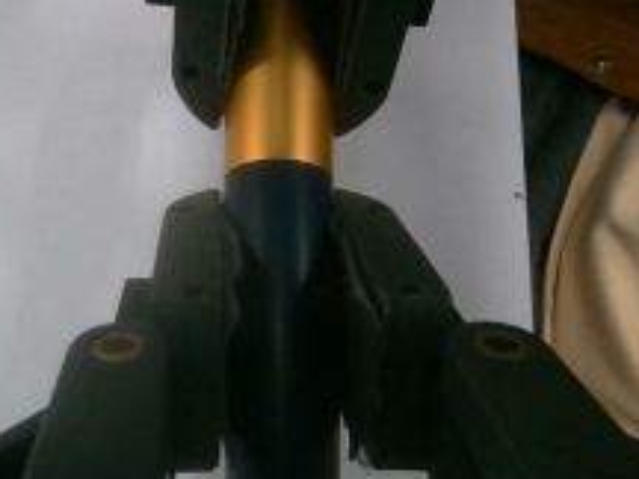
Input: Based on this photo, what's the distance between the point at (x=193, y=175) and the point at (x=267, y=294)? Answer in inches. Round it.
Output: They're about 3 inches apart.
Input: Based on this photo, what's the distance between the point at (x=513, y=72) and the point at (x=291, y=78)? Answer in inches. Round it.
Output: They're about 5 inches apart.
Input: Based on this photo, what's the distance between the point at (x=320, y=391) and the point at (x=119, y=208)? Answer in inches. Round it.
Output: They're about 3 inches apart.
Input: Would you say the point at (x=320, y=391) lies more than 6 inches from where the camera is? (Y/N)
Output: N
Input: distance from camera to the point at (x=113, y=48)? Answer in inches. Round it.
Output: The point at (x=113, y=48) sits about 6 inches away.
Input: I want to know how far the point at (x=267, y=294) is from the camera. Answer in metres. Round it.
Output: 0.08 metres or so.
